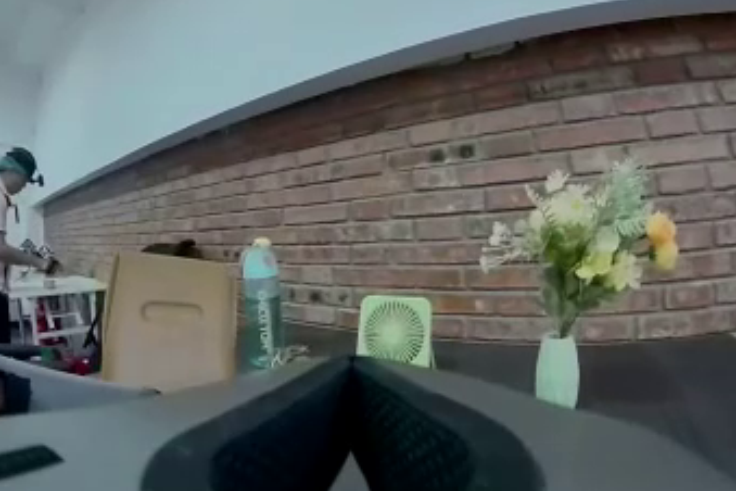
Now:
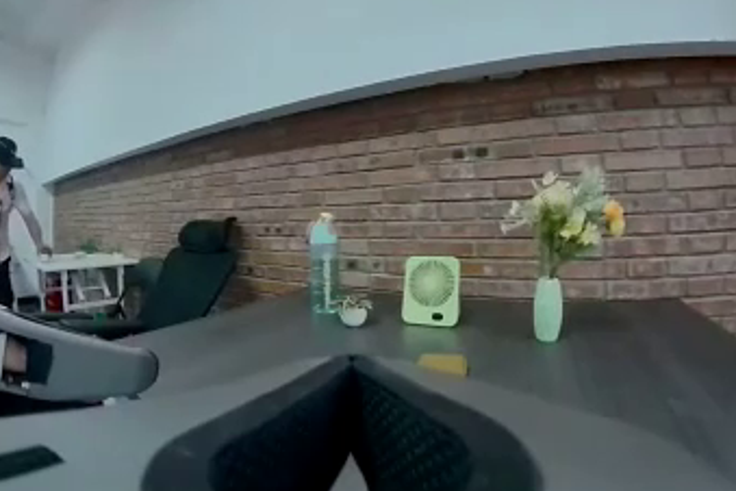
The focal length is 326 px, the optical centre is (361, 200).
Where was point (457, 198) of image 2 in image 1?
[437, 212]
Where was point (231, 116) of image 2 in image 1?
[181, 126]
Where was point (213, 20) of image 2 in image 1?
[170, 24]
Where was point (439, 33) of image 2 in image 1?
[402, 4]
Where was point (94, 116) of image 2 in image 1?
[70, 135]
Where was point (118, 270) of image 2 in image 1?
[90, 296]
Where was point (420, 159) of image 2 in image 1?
[389, 165]
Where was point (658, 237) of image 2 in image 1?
[704, 253]
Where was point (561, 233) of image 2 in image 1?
[577, 272]
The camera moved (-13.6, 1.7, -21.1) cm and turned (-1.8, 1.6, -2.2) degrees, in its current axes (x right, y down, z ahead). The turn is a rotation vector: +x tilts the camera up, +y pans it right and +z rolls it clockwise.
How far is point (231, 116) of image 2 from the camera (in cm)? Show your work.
Same point in image 1: (181, 126)
Lens distortion: too large to triangulate
Depth ~ 126.9 cm
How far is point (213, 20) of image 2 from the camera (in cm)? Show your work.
Same point in image 1: (170, 24)
Lens distortion: too large to triangulate
Depth ~ 137.9 cm
